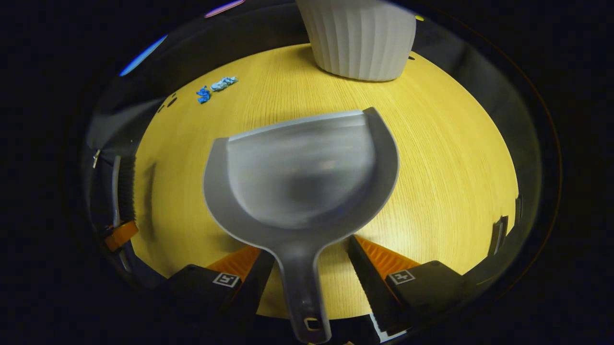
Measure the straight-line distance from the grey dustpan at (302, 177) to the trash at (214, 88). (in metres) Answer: 0.32 m
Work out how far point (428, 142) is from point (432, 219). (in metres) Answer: 0.11 m
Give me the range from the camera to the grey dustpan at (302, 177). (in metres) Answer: 0.15 m
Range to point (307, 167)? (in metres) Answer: 0.16 m
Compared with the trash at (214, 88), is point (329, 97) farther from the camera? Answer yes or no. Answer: no
